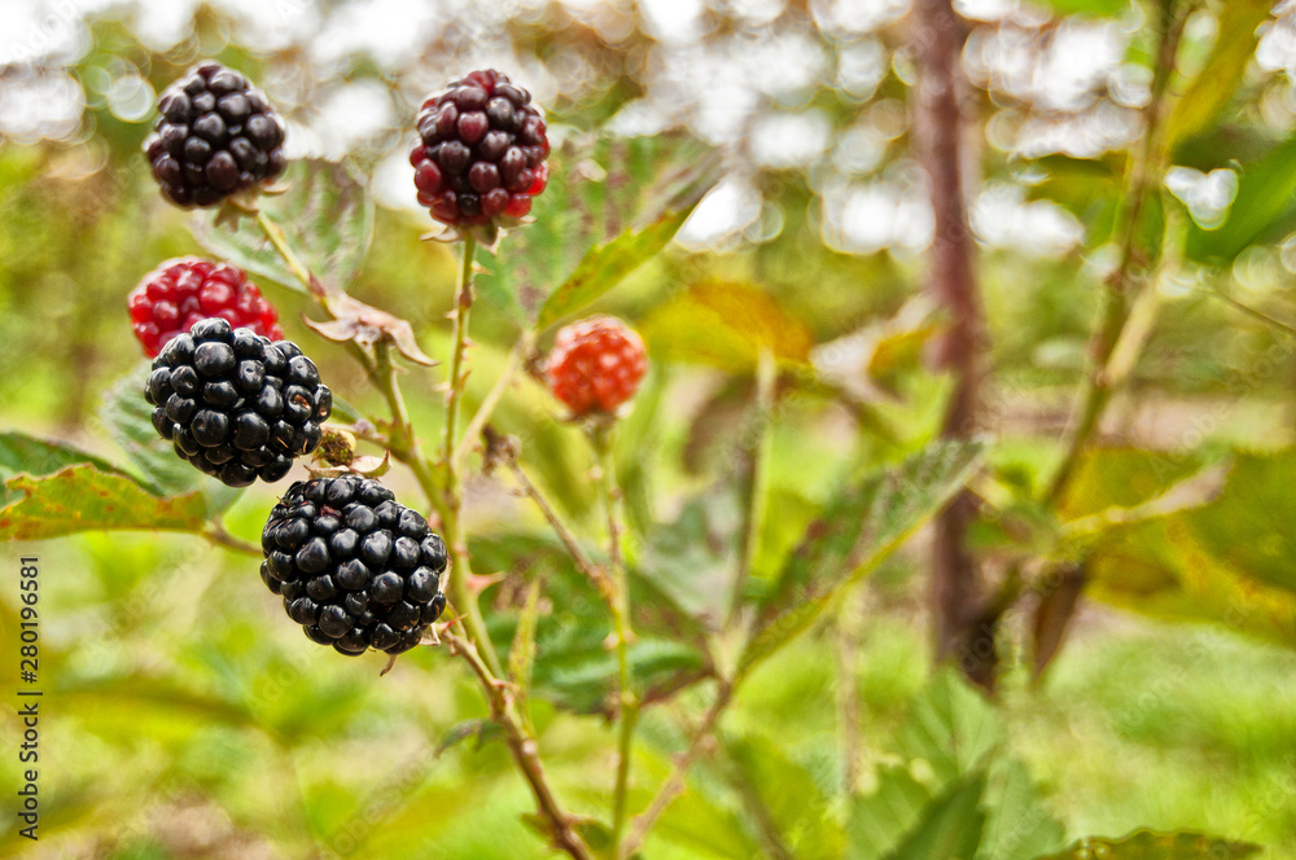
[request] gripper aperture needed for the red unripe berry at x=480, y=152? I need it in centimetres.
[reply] 1.7 centimetres
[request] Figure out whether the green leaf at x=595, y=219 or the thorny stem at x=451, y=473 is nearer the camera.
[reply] the thorny stem
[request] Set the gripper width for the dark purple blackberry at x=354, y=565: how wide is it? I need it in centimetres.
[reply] 2.1 centimetres
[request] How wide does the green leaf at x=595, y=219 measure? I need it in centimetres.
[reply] 2.1 centimetres
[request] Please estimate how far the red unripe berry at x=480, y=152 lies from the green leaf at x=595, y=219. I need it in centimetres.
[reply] 3.0 centimetres
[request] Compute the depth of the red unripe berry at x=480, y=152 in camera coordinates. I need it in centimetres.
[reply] 13.0 centimetres
